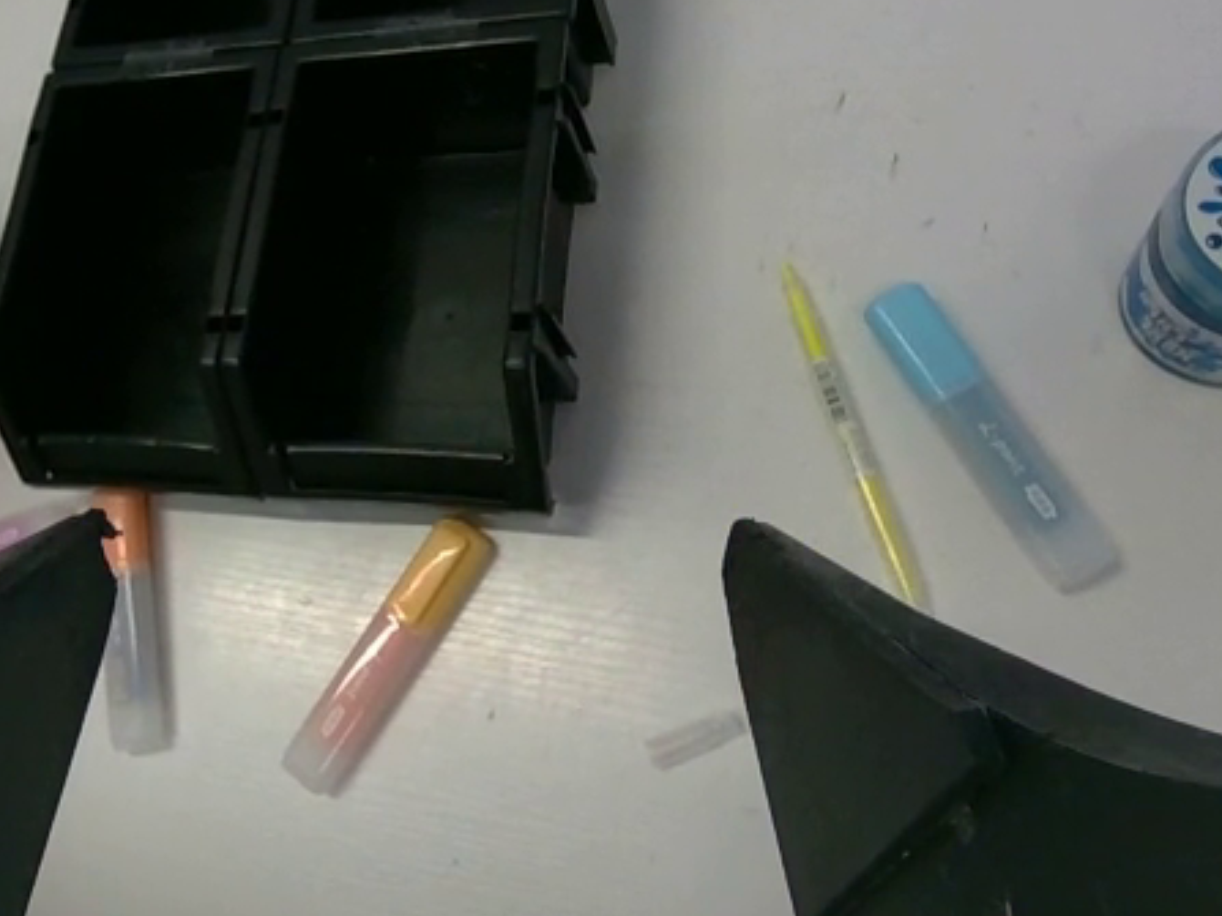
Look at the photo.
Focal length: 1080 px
For a 3.8 cm opening, is the blue marker at (990, 436) narrow enough?
Yes.
Identify the one closer to the camera: the blue marker at (990, 436) or the tray at (392, 307).
The blue marker.
Estimate the real-world distance between the blue marker at (990, 436) and the thin yellow pen at (848, 425). I need it in cm.
Roughly 4.7 cm.
In the real world, how long is the blue marker at (990, 436)? I need it in cm.
Roughly 12.0 cm.
